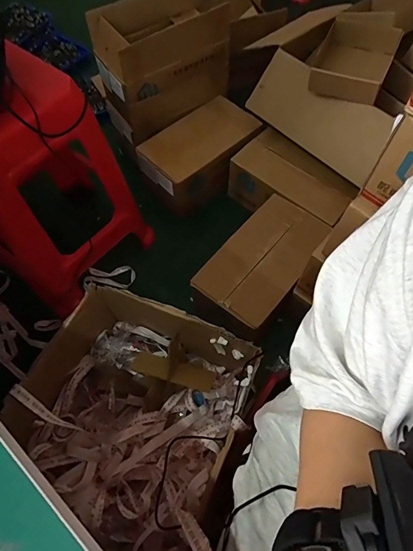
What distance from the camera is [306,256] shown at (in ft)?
3.219

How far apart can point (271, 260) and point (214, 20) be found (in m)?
0.755

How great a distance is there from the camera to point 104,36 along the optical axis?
103.6 centimetres

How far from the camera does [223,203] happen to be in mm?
1238

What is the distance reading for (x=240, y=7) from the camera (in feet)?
4.620

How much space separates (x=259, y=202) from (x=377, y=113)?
0.405 metres

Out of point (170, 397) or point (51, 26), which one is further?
point (51, 26)

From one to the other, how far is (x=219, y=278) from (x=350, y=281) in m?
0.664

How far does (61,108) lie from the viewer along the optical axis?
687 mm

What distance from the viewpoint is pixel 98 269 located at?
44.08 inches

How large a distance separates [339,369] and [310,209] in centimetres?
84.3

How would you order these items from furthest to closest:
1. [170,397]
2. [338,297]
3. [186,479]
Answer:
[170,397] > [186,479] > [338,297]

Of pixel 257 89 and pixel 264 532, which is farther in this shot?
pixel 257 89

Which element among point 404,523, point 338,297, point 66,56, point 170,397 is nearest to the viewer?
point 404,523

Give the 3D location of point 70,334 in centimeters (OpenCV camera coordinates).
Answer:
(-26.9, 11.7, 71.6)

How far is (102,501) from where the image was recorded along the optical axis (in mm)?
645

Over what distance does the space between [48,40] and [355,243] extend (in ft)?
6.161

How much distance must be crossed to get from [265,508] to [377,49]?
113.9 centimetres

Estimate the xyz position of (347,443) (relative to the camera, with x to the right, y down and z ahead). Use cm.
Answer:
(9.0, 10.7, 23.1)

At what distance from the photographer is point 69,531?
8.49 inches

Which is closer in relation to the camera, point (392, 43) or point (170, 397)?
point (170, 397)

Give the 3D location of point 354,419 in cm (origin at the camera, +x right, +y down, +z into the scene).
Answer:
(10.2, 9.9, 24.9)

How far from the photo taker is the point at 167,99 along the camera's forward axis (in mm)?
1148
